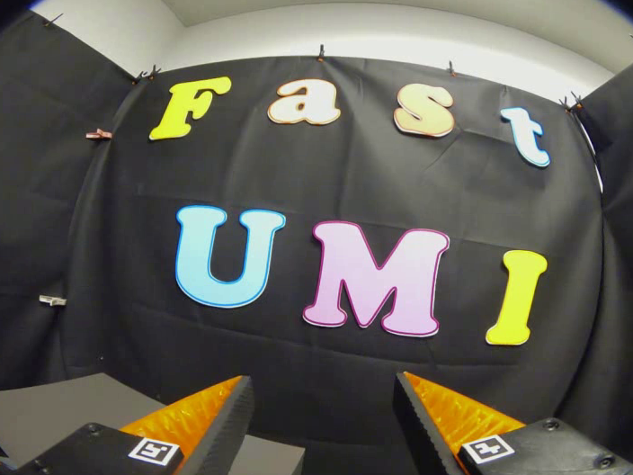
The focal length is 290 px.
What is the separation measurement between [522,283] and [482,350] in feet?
0.828

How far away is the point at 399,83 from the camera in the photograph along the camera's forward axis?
832 millimetres

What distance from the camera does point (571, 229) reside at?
69.5 cm

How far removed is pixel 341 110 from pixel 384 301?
0.664 meters

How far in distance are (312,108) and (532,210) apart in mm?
787

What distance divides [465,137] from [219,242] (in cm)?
83.4

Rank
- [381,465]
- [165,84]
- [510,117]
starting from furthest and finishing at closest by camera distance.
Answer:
1. [165,84]
2. [510,117]
3. [381,465]

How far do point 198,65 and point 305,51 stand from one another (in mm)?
451

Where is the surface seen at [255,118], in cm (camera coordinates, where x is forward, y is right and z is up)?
(84.0, -19.6, 43.9)

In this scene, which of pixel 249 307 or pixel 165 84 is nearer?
pixel 249 307

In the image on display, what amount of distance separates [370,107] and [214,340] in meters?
0.927

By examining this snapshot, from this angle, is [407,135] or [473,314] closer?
[473,314]

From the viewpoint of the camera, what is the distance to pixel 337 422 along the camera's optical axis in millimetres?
656

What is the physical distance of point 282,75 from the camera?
87.1cm

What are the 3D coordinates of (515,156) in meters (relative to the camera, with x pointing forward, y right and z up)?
(0.762, 0.659, 0.326)

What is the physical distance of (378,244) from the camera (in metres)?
0.738

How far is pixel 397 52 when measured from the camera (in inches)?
34.54

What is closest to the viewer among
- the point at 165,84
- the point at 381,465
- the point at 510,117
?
the point at 381,465

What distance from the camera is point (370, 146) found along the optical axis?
79.0 cm

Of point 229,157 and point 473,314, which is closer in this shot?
point 473,314

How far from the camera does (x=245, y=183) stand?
803 millimetres

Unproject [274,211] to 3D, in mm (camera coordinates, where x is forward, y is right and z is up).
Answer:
(780, -113, 80)

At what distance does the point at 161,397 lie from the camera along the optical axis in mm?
718
